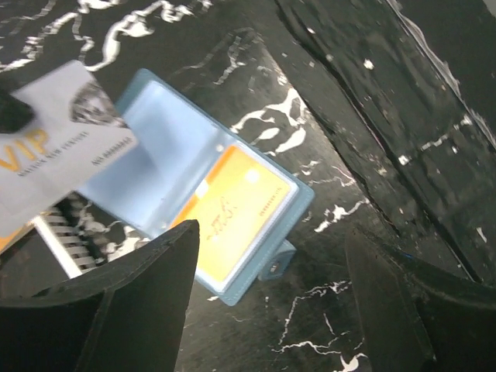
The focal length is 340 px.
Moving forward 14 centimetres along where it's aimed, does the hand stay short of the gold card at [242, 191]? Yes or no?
No
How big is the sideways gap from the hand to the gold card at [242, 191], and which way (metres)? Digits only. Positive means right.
-0.022
